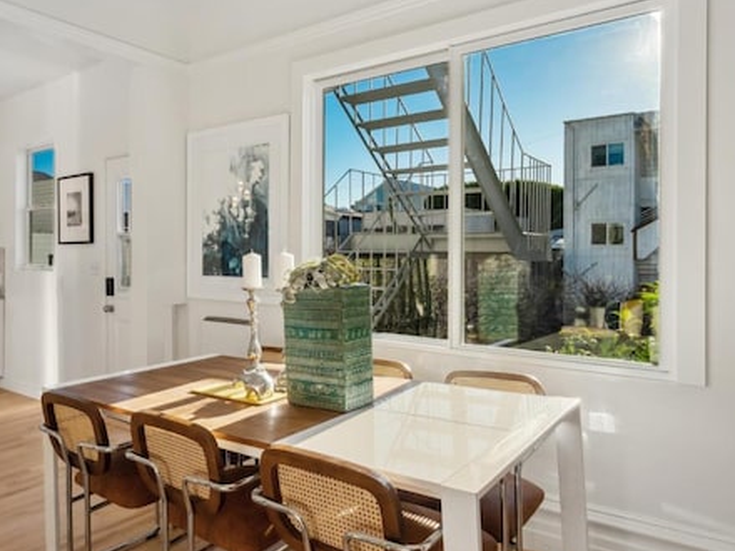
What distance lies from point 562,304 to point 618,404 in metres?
0.48

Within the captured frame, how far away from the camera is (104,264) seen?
435 centimetres

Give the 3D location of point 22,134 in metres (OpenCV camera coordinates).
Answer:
(-3.19, -1.30, 5.14)

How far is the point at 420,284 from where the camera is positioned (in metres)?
3.12

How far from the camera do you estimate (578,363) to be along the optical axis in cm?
256

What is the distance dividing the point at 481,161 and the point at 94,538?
2.54 metres

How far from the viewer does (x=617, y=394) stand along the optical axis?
8.05ft

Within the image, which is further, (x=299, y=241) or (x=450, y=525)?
(x=299, y=241)

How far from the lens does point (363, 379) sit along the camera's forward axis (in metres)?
1.94

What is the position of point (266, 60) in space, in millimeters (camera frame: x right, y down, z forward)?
(-632, -1336, 3531)

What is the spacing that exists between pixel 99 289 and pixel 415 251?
8.80 feet

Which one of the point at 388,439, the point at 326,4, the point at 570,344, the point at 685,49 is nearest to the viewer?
the point at 388,439

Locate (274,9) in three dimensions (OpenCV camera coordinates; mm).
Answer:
(-566, -1620, 3443)

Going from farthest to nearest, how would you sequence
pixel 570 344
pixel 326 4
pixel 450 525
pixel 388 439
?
pixel 326 4, pixel 570 344, pixel 388 439, pixel 450 525

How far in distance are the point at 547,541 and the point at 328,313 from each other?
162cm

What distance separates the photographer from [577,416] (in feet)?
6.36

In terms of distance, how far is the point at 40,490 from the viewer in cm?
317

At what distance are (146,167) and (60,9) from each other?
104 cm

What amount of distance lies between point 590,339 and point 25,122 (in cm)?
509

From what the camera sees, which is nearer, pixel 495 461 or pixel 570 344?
pixel 495 461

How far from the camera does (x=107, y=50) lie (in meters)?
3.48

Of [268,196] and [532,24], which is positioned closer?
[532,24]

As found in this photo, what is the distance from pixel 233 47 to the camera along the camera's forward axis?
3663 millimetres
